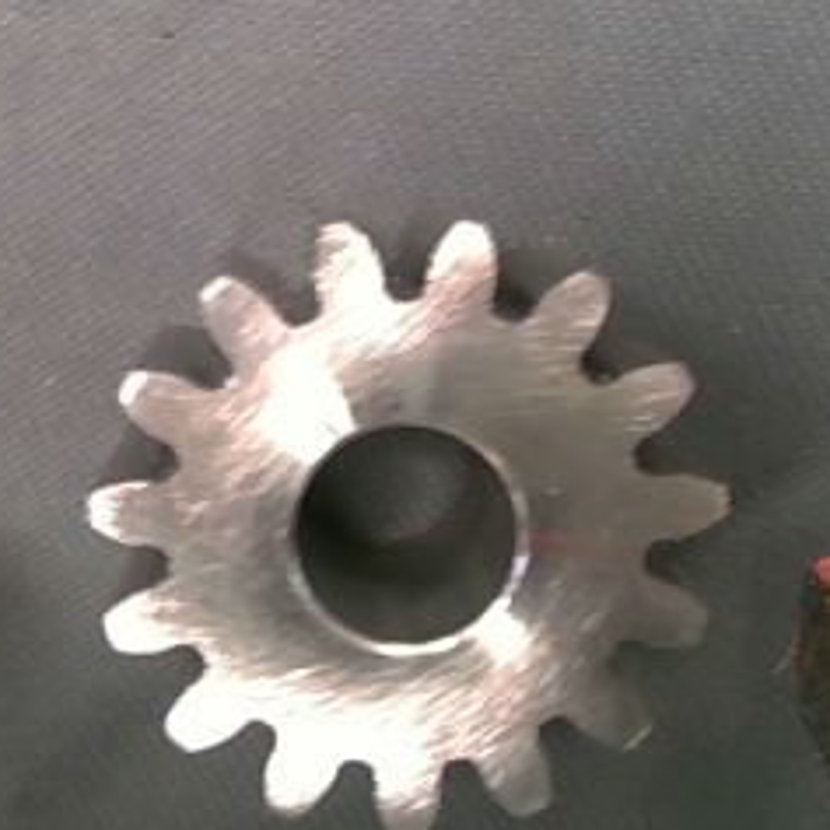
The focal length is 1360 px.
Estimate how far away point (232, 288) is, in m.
0.089
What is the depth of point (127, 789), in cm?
11.6
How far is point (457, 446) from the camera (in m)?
0.110
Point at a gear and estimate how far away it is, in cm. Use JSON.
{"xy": [436, 362], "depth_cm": 9.1}
